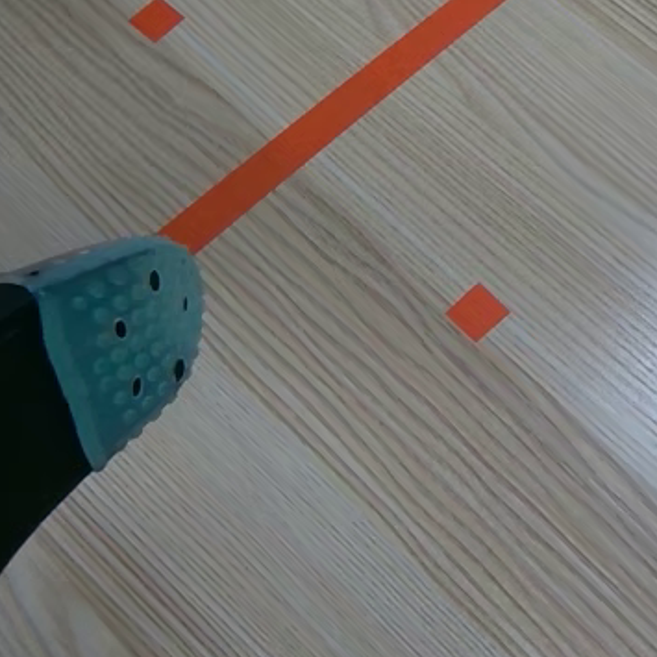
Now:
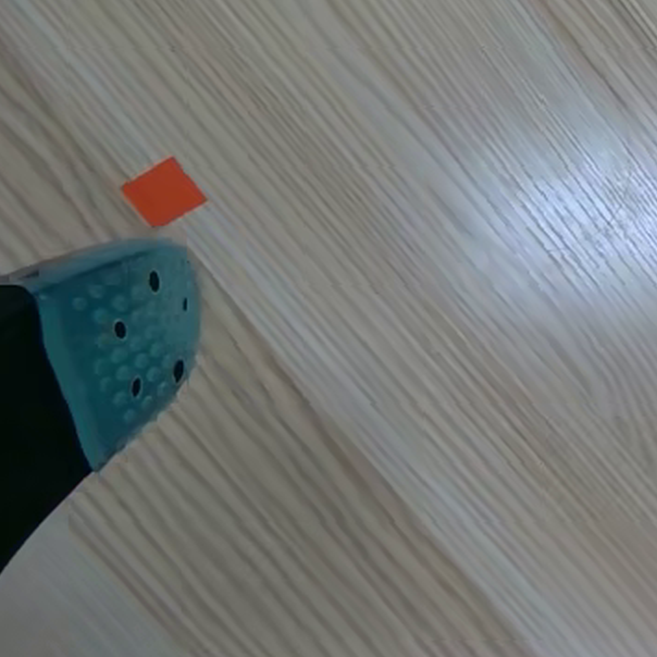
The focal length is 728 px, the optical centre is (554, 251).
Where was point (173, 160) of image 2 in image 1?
[479, 285]
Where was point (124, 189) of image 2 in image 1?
[449, 314]
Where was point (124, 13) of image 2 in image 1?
[428, 185]
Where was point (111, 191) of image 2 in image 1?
[440, 317]
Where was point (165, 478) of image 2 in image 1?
[517, 550]
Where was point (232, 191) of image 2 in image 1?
[527, 302]
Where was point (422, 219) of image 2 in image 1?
out of view
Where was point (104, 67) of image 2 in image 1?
[420, 226]
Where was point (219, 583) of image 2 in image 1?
[577, 645]
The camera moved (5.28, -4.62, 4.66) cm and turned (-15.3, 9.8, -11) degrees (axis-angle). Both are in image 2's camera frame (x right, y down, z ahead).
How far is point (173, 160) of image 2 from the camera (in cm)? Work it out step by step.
Same point in image 1: (479, 285)
Lens distortion: small
With the camera's turn undone = (479, 285) rotated by (15.3, -9.8, 11) degrees = (360, 58)
Shift in x = 360 - 173 = 187 px
Pixels from centre = 360 - 554 = -194 px
Depth = (focal length * move right - pixels from centre * move ahead) / shift = (728 * 5.28 - (-194) * 4.66) / 187 = (3843.84 - (-904.04)) / 187 = 4747.88 / 187 = 25.4 cm
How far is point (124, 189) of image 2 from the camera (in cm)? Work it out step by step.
Same point in image 1: (449, 314)
Lens distortion: small
With the camera's turn undone = (449, 314) rotated by (15.3, -9.8, 11) degrees = (323, 82)
Shift in x = 323 - 124 = 199 px
Pixels from centre = 323 - 554 = -231 px
Depth = (focal length * move right - pixels from centre * move ahead) / shift = (728 * 5.28 - (-231) * 4.66) / 199 = (3843.84 - (-1076.46)) / 199 = 4920.3 / 199 = 24.7 cm
